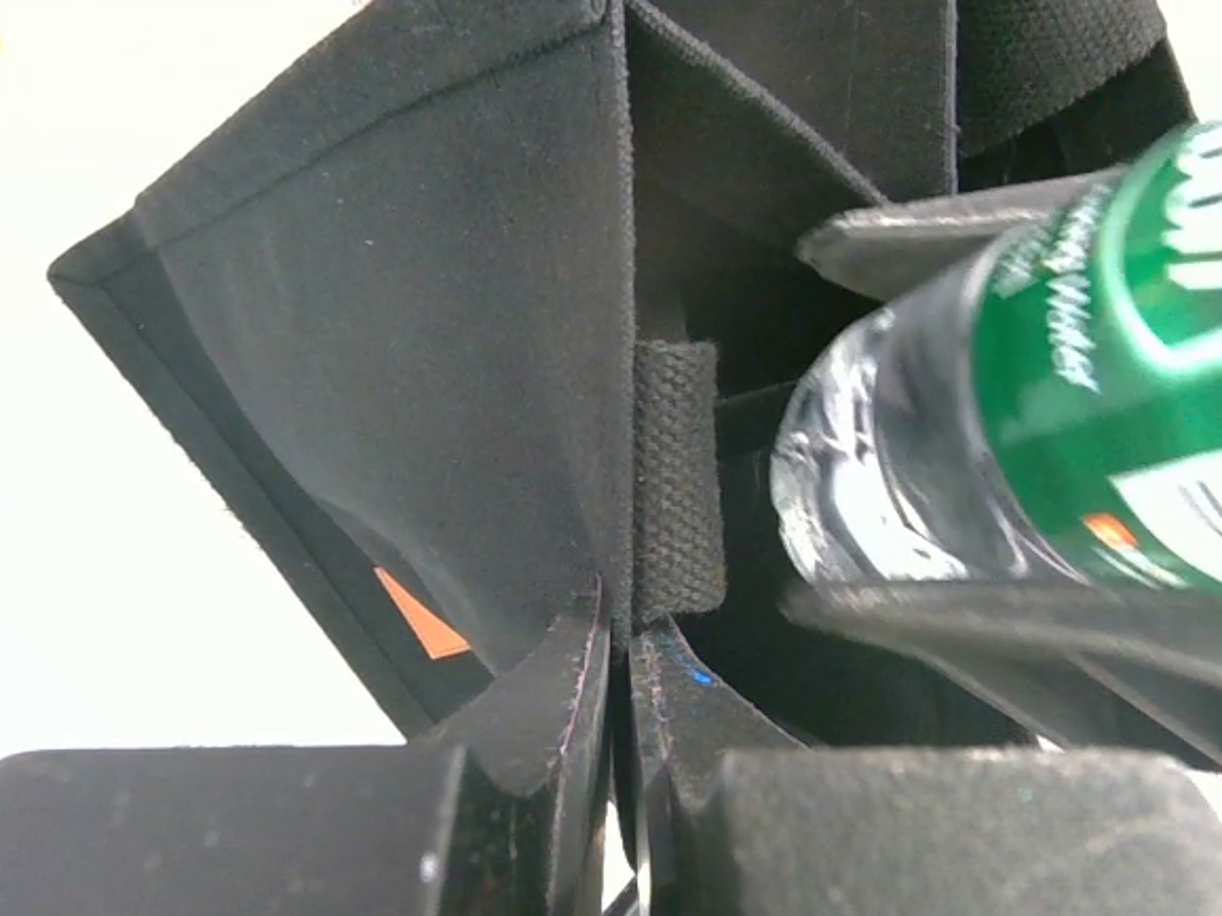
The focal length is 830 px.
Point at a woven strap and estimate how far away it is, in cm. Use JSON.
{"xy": [676, 475], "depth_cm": 11.9}
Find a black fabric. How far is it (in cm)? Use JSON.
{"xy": [412, 349], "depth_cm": 14.8}
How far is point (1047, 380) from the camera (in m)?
0.096
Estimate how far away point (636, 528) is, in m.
0.117
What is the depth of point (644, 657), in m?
0.105
